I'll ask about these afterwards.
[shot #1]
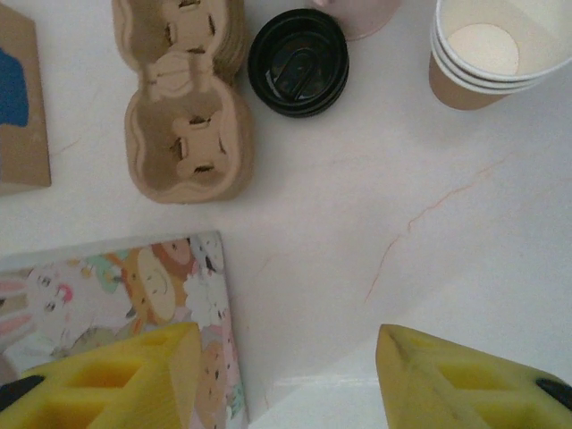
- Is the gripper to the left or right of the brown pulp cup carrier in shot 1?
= right
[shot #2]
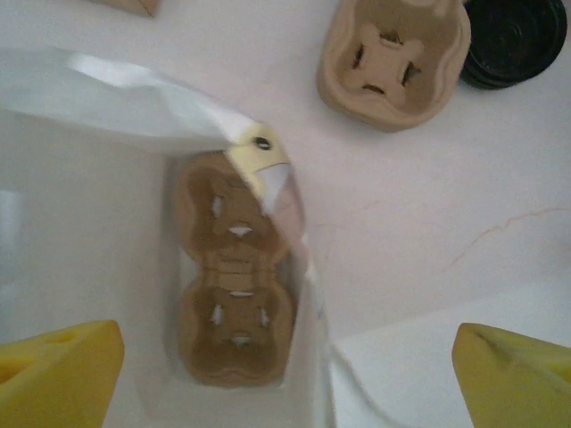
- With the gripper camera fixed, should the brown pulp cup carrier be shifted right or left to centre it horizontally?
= left
